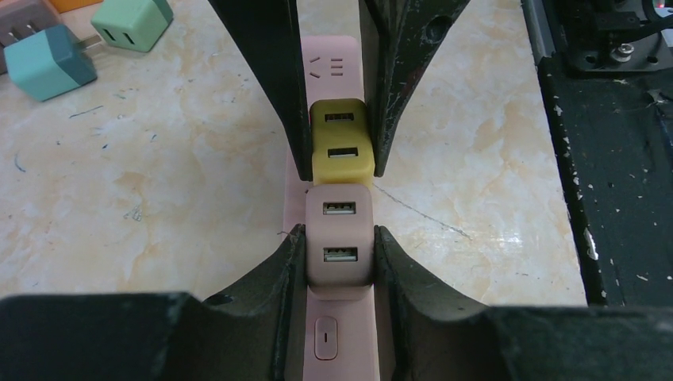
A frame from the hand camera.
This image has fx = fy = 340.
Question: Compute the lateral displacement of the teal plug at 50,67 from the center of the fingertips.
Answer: The lateral offset of the teal plug at 50,67 from the gripper fingertips is 206 millimetres to the left.

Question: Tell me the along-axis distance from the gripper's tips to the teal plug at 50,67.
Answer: The gripper's remaining advance to be level with the teal plug at 50,67 is 138 millimetres.

